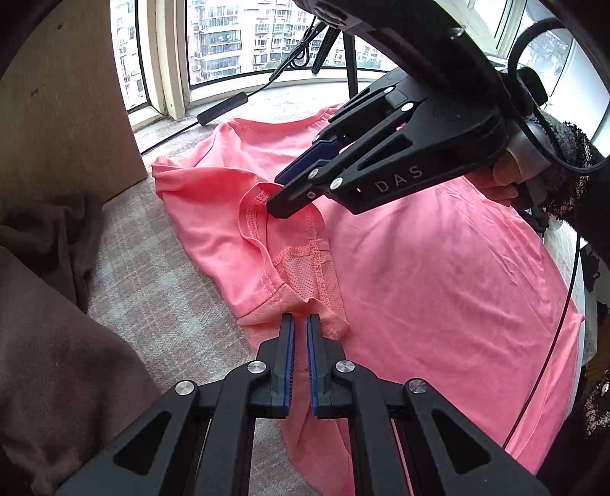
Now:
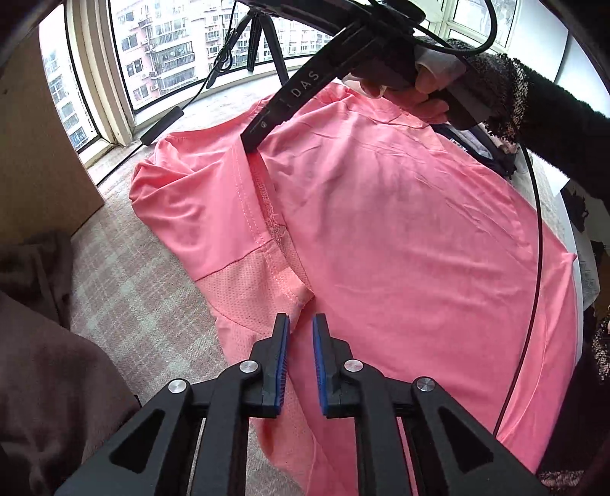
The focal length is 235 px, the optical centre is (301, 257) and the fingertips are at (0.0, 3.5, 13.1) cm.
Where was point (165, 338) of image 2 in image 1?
[212, 347]
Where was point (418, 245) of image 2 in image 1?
[464, 289]
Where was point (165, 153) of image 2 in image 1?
[226, 138]
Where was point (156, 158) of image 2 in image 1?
[216, 142]
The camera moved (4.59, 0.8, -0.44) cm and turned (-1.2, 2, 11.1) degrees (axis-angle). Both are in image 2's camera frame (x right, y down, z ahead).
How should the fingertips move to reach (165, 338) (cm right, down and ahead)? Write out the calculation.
In image 1: (212, 347)
Lens distortion: too large to triangulate
Depth ~ 14.1 cm
Right of the camera ~ -9.7 cm
Down from the camera ~ 5.7 cm
Offset = (right, down, depth) - fingertips = (-9.7, 5.7, 14.1) - (0.0, 3.5, 13.1) = (-9.7, 2.2, 1.0) cm
Between the fingers? no
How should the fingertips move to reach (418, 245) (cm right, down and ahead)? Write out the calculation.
In image 1: (464, 289)
Lens distortion: too large to triangulate
Depth ~ 19.0 cm
Right of the camera ~ 10.3 cm
Down from the camera ~ -1.1 cm
Offset = (right, down, depth) - fingertips = (10.3, -1.1, 19.0) - (0.0, 3.5, 13.1) = (10.3, -4.6, 5.9) cm
Between the fingers? no
